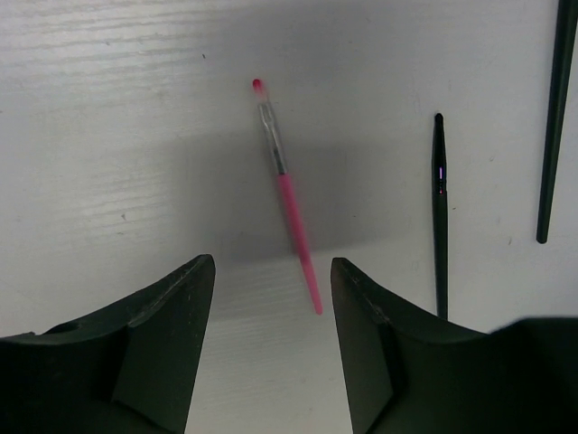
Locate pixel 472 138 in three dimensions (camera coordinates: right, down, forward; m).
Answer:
(0.083, -0.037, 0.155)

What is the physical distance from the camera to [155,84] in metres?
0.128

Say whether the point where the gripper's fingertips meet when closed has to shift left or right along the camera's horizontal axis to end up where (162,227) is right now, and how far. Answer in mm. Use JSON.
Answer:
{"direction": "left", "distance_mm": 48}

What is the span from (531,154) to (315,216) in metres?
0.106

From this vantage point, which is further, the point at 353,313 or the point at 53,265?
the point at 53,265

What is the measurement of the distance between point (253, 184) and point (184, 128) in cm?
3.5

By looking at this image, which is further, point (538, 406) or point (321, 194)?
point (321, 194)

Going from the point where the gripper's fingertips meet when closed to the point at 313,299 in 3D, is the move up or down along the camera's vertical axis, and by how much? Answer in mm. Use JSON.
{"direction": "down", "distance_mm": 22}

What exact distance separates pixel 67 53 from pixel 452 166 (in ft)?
0.525

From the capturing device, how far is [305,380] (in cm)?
20.7

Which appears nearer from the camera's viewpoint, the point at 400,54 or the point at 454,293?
the point at 400,54

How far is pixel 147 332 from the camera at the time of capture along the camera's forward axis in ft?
0.263

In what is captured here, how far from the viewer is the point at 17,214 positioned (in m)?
0.141

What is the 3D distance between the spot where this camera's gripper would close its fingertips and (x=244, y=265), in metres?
0.022

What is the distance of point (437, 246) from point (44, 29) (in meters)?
0.185

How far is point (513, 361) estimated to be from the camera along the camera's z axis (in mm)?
37

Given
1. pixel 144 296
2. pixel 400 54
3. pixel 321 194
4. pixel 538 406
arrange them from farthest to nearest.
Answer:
pixel 321 194, pixel 400 54, pixel 144 296, pixel 538 406

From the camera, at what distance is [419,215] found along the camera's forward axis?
169mm

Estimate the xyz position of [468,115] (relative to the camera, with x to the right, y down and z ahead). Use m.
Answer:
(0.079, -0.046, 0.151)

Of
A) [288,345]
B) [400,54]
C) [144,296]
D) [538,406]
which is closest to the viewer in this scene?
[538,406]

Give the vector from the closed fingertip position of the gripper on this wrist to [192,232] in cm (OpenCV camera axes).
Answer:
(-3.5, -1.3, 0.6)

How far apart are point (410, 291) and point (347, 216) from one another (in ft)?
0.200

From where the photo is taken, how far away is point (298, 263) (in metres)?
0.170

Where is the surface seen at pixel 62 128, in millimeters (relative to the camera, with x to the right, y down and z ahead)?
(-83, -35, 130)

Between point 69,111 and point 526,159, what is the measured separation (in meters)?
0.196

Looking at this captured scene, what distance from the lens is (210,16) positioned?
121mm

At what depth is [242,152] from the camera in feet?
0.471
